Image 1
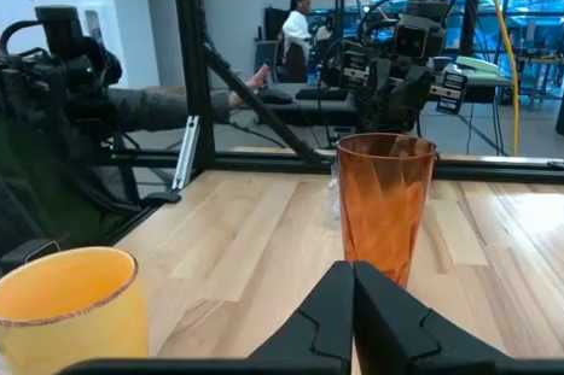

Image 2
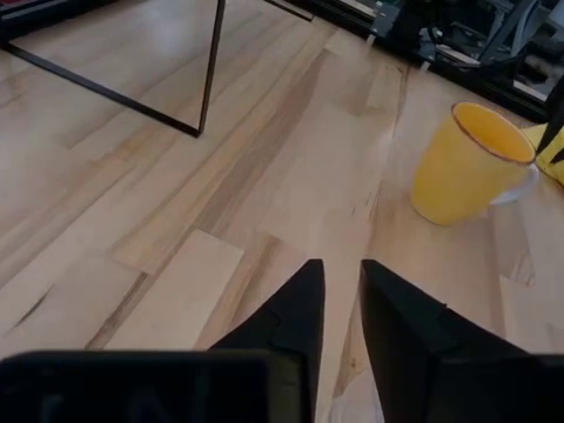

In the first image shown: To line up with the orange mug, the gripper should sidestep left.
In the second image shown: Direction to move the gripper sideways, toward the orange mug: right.
